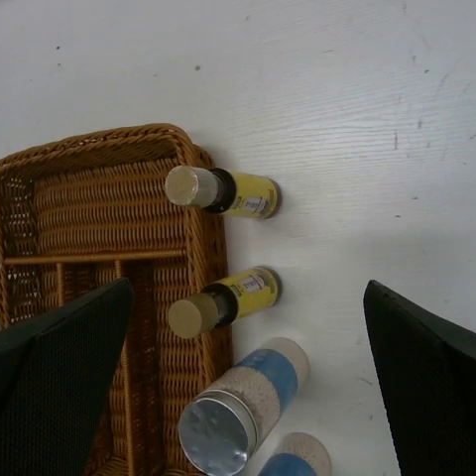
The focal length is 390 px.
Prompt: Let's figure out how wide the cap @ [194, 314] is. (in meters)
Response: 0.035 meters, roughly.

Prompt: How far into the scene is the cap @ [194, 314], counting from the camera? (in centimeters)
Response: Roughly 26.6 centimeters from the viewpoint.

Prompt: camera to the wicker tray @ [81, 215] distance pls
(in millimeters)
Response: The depth is 486 millimeters.

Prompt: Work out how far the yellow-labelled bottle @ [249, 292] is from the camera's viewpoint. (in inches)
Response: Around 13.2 inches.

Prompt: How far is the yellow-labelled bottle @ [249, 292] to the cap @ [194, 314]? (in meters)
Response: Estimated: 0.077 meters.

